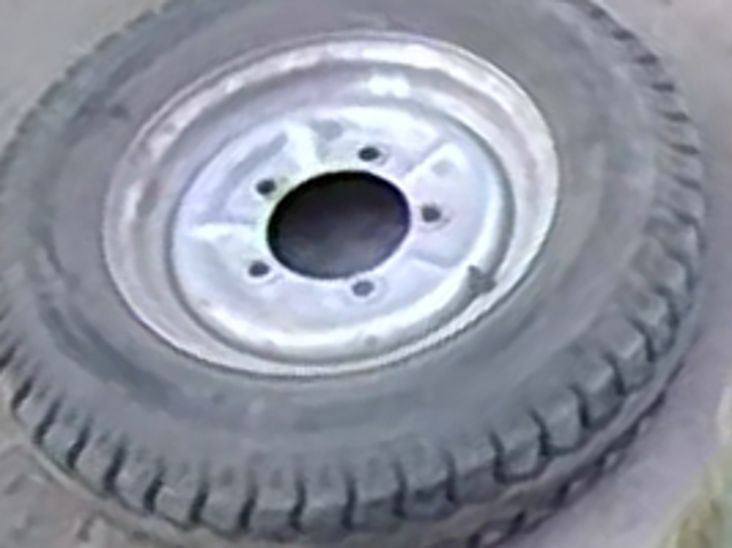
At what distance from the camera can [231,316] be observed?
1.400 meters

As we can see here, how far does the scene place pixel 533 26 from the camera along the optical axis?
1507mm

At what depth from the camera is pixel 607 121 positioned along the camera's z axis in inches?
56.52

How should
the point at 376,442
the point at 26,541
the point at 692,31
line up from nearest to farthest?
the point at 376,442 < the point at 26,541 < the point at 692,31

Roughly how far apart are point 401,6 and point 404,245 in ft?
0.743

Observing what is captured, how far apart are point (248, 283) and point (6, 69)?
45.1cm

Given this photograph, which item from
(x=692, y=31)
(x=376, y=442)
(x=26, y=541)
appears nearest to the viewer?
(x=376, y=442)

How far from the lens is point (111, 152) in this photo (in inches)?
58.51

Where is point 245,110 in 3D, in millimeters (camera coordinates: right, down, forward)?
(-93, -126, 1531)

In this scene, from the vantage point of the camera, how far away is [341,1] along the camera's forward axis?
62.06 inches

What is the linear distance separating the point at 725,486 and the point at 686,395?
879 mm

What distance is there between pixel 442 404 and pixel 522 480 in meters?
0.073

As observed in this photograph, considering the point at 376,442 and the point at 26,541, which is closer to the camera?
the point at 376,442

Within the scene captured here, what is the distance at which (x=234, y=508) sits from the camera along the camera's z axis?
1.273 metres

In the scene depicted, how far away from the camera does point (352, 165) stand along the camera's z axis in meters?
1.510

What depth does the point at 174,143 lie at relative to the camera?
150.5cm

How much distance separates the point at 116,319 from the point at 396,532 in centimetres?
25.2

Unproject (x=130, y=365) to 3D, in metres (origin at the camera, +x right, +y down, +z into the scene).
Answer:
(-0.161, 0.063, 1.349)

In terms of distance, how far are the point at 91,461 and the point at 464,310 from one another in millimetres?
281

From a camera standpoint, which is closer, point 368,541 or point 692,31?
point 368,541

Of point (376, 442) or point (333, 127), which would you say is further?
point (333, 127)

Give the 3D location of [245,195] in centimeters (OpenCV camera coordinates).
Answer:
(-9.1, -5.9, 149.6)

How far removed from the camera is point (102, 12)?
185.5 cm
